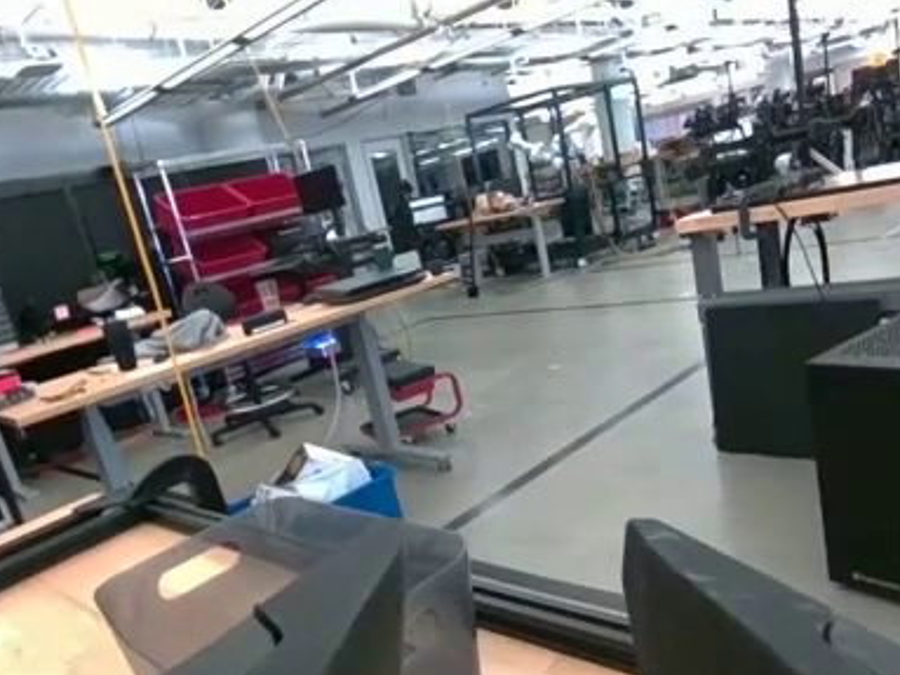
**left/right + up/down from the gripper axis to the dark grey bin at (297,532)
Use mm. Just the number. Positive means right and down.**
(-104, 188)

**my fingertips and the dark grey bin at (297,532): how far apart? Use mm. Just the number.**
406

